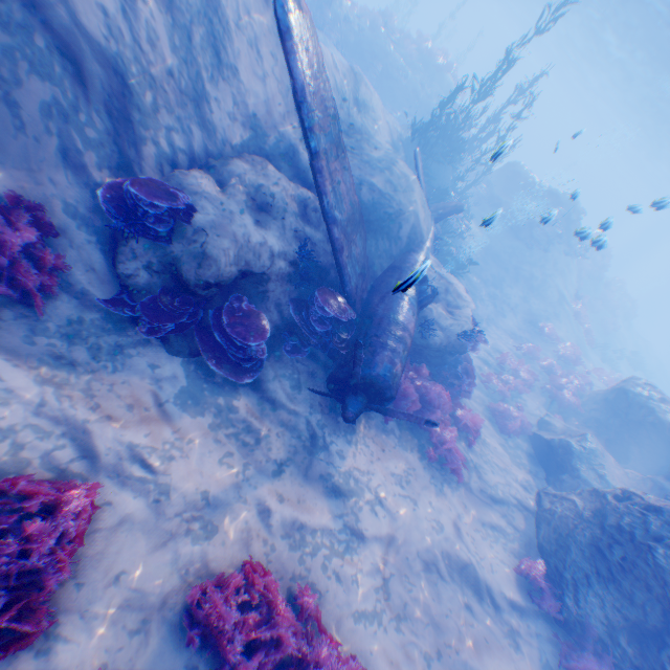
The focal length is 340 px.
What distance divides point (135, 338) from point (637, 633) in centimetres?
1128

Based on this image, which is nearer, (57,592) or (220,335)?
(57,592)

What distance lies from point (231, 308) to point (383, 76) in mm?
24840

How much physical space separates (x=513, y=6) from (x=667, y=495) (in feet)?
197

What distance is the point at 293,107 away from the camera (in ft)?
28.2

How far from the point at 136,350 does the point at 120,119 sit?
3.64 m

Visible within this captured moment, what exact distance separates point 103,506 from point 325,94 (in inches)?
303

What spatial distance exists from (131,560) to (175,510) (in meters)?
0.70

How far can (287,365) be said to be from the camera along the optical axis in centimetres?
722

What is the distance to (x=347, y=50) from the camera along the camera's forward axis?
21703 mm

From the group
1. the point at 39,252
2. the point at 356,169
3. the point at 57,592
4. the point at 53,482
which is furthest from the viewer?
the point at 356,169

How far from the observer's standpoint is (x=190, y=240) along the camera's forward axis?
5508 millimetres

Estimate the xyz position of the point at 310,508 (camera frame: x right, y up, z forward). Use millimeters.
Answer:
(-431, -3036, 5871)

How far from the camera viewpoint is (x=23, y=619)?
311cm

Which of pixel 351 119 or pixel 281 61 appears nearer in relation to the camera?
pixel 281 61

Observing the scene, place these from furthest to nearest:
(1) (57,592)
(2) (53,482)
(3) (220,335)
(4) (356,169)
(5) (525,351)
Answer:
1. (5) (525,351)
2. (4) (356,169)
3. (3) (220,335)
4. (2) (53,482)
5. (1) (57,592)

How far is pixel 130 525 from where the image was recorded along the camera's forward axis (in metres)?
4.11

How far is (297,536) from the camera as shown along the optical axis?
17.8 ft

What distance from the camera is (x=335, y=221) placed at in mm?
6902

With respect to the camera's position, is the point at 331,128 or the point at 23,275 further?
the point at 331,128

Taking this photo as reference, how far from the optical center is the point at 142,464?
4602 millimetres

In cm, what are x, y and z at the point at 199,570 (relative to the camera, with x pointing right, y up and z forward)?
(-174, -301, 430)

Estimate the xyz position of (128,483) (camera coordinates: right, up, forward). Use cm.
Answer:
(-269, -193, 436)
